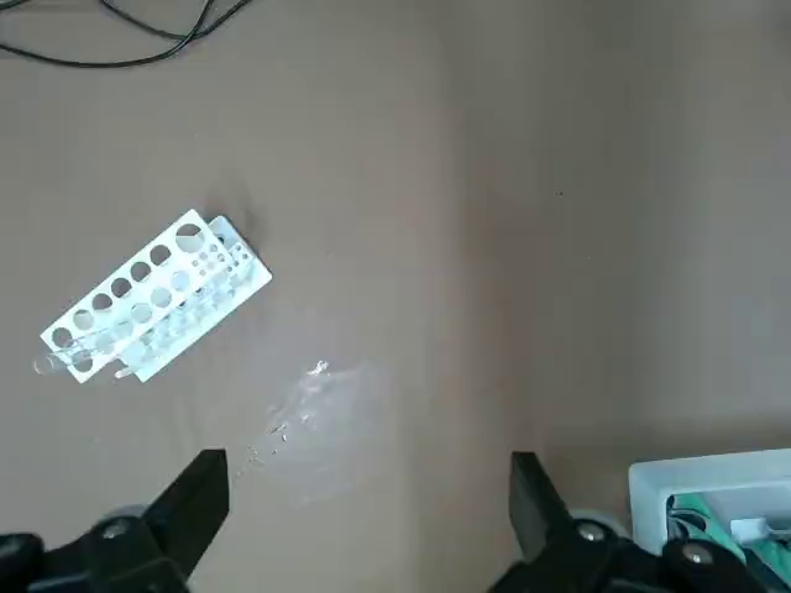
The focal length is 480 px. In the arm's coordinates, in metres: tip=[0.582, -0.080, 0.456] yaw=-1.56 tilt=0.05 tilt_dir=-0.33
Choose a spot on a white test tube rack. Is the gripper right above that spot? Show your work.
White test tube rack: pixel (151, 300)
Spot straight below the gripper: (391, 314)
Offset right in the picture ≈ -0.254 m
Offset up in the picture ≈ 0.027 m
Picture right, in the arm's axes = (cos(yaw), sin(yaw)) = (cos(-1.56), sin(-1.56)) = (0.011, -1.000)
Picture up, in the arm's axes = (-sin(yaw), cos(yaw)) = (1.000, 0.011)
Move = offset right × picture right + offset up × picture up = -0.254 × (0.011, -1.000) + 0.027 × (1.000, 0.011) = (0.024, 0.254) m
Target = tip + move = (0.582, -0.080) + (0.024, 0.254) = (0.606, 0.174) m
Length of the move = √(0.024² + 0.254²) = 0.255 m
Lined up (within 0.02 m)? 0.255 ≥ 0.02, so no
